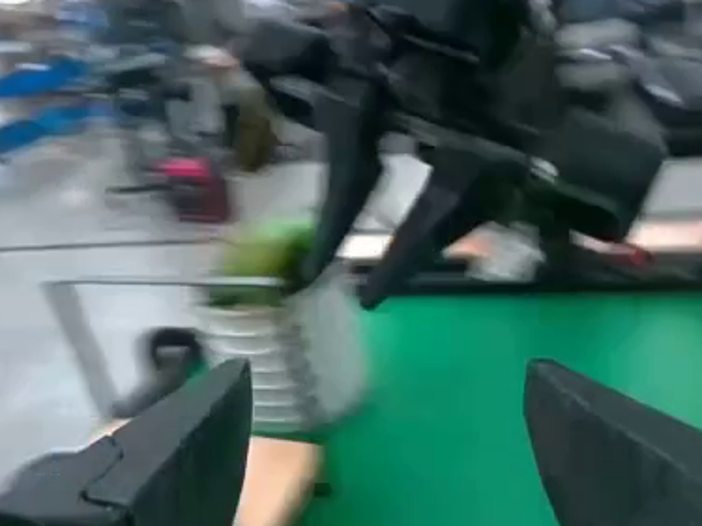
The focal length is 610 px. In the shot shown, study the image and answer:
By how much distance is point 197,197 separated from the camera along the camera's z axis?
390.9 centimetres

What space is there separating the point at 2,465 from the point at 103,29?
10.261 ft

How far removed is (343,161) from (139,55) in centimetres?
444.3

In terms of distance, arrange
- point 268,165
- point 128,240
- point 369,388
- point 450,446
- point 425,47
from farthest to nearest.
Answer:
point 268,165 → point 128,240 → point 369,388 → point 450,446 → point 425,47

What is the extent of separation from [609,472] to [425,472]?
39.8cm

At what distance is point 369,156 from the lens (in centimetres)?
26.9

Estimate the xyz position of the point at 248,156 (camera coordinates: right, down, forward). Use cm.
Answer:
(-80.1, -82.4, 470.8)

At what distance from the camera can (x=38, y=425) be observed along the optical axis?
2207mm

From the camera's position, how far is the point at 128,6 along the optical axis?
4.086 metres

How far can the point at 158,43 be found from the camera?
4.225 meters

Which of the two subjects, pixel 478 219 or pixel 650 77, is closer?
pixel 478 219

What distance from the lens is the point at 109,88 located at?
4.278 meters

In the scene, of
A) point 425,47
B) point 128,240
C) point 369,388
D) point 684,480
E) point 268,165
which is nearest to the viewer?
point 684,480

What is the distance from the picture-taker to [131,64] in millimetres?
4217

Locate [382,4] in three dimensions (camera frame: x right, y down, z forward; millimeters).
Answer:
(11, -93, 220)

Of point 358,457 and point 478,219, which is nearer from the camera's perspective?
point 478,219

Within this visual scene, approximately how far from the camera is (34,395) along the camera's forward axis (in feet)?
7.845

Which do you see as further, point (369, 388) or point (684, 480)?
point (369, 388)

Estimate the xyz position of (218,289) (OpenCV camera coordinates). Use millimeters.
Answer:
(-109, 22, 496)

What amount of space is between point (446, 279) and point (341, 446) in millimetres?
270

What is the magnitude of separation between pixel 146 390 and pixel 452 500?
329mm

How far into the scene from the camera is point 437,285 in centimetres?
70.5

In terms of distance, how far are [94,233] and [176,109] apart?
117.8cm
